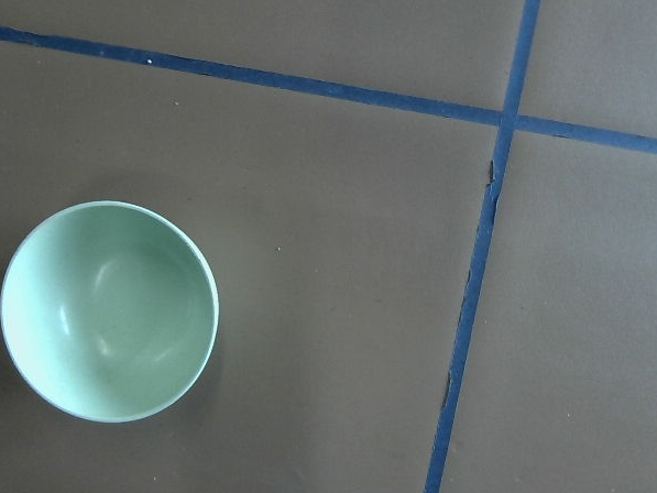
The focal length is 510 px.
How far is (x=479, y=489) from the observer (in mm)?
358

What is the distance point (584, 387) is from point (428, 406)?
107mm

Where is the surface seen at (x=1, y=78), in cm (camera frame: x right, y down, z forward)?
(-23.4, -12.0, 35.8)

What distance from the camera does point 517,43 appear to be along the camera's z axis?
343 millimetres

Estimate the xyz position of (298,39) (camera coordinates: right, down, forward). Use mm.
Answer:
(-20, -143, 349)

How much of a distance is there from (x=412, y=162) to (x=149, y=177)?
0.605 ft

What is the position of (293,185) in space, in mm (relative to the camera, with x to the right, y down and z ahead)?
(-25, -43, 354)

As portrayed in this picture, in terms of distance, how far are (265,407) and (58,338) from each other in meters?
0.148

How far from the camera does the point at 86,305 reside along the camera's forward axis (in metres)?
0.348

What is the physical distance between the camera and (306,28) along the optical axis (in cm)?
34.8

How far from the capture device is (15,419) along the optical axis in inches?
14.53

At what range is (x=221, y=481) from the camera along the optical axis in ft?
1.198

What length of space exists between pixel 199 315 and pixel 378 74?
0.204m

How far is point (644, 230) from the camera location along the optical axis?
1.136 ft

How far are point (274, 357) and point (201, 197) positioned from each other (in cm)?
12.4

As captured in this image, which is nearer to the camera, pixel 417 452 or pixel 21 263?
pixel 21 263

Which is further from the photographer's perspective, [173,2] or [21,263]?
[173,2]

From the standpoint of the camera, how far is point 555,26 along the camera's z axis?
34.2 centimetres

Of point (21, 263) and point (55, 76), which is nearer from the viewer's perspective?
point (21, 263)

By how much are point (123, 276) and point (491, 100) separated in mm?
279

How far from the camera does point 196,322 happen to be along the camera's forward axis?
0.345m
